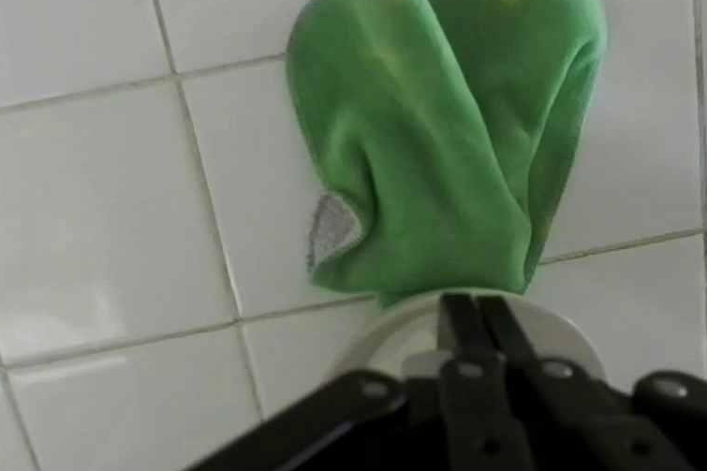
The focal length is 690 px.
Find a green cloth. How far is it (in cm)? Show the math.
Pixel: (444, 70)
Opposite edges: (307, 142), (584, 111)
Apparent span = √((584 − 307)² + (142 − 111)²) = 279 px
Actual span ≈ 11.8 cm
Distance from the camera = focal length × actual span / apparent span = 690 × 11.8 / 279 = 29.2 cm
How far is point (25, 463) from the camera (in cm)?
33.5
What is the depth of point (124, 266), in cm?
30.9
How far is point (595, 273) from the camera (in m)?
0.325
